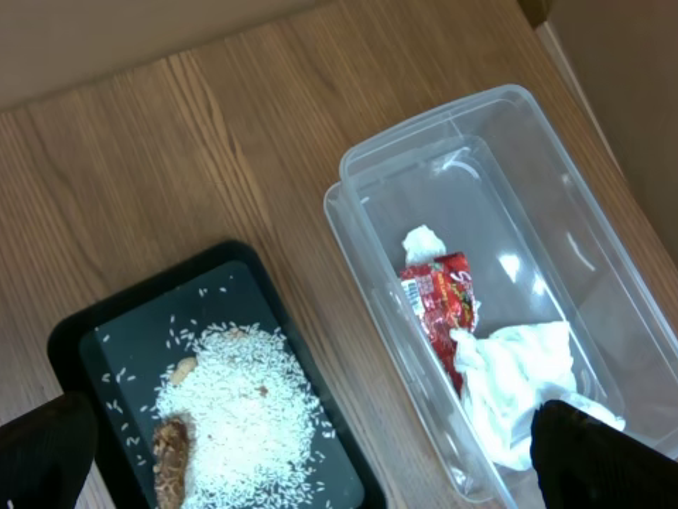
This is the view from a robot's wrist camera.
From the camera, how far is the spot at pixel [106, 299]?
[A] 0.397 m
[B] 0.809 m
A
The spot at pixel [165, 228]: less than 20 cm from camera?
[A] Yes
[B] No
B
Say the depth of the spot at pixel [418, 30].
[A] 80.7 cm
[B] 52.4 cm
B
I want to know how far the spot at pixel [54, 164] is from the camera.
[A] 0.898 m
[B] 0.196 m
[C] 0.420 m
C
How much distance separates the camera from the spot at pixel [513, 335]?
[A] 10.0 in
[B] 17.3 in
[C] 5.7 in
B
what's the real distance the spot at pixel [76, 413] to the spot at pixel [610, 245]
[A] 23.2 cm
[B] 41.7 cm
B
